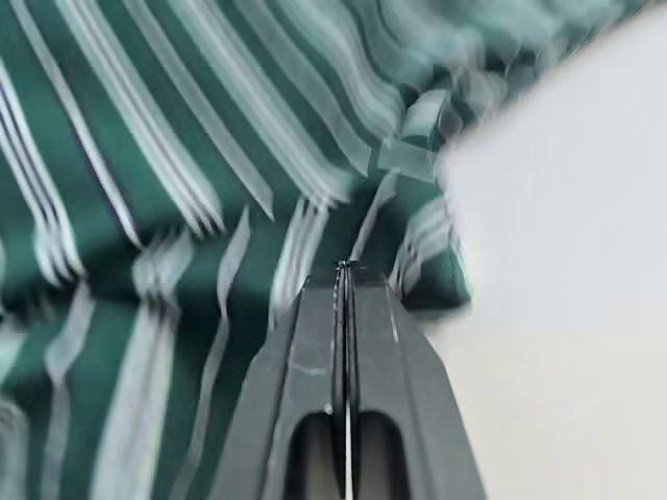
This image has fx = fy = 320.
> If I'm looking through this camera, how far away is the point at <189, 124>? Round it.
about 11 centimetres
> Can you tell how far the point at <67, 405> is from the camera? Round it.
about 9 centimetres
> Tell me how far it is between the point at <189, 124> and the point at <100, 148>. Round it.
about 3 centimetres
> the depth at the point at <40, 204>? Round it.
about 10 centimetres
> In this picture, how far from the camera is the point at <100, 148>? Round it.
about 10 centimetres
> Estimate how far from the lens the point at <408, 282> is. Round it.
about 10 centimetres
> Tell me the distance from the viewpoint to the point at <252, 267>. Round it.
about 10 centimetres
